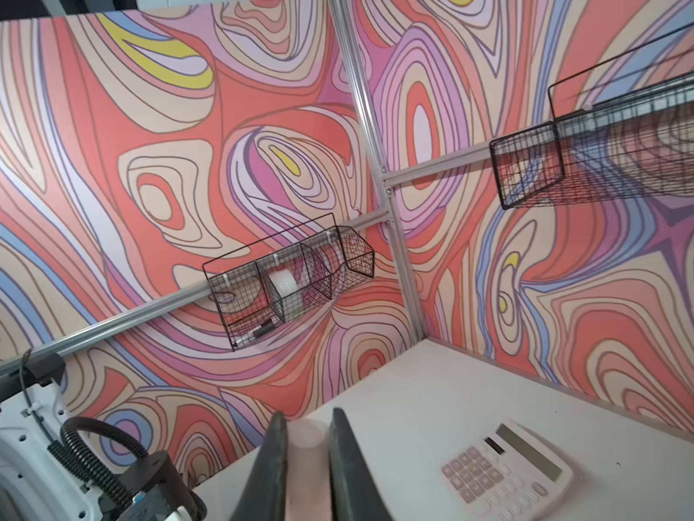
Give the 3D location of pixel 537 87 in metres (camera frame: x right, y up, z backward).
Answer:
(0.308, 0.268, -0.534)

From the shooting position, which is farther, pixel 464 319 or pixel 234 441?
pixel 464 319

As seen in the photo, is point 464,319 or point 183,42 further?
point 464,319

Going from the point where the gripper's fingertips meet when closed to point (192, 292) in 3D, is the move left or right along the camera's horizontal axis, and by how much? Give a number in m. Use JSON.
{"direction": "left", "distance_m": 0.333}

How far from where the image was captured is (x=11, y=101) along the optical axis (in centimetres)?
45.9

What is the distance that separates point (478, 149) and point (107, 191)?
754mm

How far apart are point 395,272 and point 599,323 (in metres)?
0.459

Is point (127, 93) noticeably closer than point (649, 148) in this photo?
No

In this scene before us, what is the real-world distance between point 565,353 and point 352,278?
469 millimetres

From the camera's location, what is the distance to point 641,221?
493 millimetres

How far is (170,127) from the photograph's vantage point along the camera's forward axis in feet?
1.958

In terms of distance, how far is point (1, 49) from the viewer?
1.468 ft

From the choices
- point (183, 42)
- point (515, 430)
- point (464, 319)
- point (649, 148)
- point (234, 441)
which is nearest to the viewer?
point (649, 148)

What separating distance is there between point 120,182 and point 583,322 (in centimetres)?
93.7

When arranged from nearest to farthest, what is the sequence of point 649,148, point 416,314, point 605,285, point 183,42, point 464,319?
point 649,148, point 605,285, point 183,42, point 464,319, point 416,314

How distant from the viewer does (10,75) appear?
1.497 feet

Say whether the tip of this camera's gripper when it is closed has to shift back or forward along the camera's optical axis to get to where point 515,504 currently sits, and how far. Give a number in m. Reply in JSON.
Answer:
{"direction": "forward", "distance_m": 0.337}

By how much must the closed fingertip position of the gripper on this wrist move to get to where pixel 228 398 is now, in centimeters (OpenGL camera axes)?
(-28.1, -26.9, -59.2)

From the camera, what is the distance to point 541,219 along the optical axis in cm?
59.9

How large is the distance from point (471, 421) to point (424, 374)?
170 mm

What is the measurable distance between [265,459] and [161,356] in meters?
0.692

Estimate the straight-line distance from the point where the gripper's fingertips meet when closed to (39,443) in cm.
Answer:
35.2

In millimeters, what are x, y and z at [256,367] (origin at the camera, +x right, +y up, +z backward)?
(-235, -256, -719)

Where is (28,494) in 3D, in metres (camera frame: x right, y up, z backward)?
(-0.313, -0.216, -0.242)

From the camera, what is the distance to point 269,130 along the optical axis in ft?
2.335

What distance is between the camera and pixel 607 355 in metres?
0.581

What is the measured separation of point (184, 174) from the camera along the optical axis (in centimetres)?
61.6
